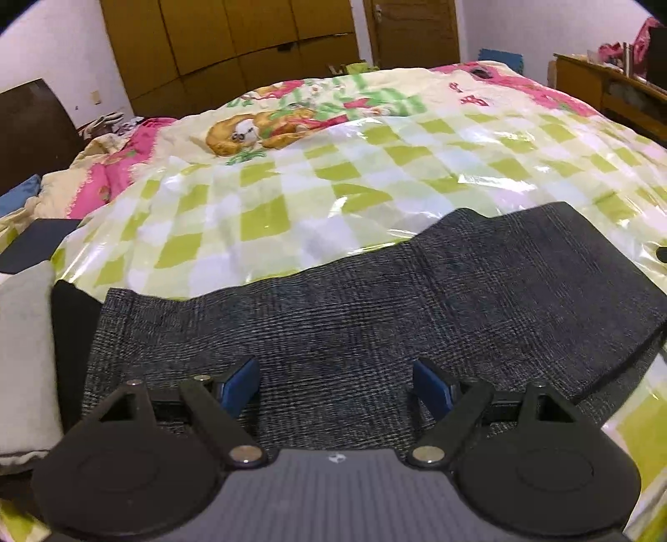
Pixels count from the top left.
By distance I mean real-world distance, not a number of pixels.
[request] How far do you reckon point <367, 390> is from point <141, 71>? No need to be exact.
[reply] 2471 mm
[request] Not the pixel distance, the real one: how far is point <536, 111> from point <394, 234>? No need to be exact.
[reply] 605 mm
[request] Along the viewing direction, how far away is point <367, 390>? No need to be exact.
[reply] 162 mm
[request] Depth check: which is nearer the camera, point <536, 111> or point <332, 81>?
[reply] point <536, 111>
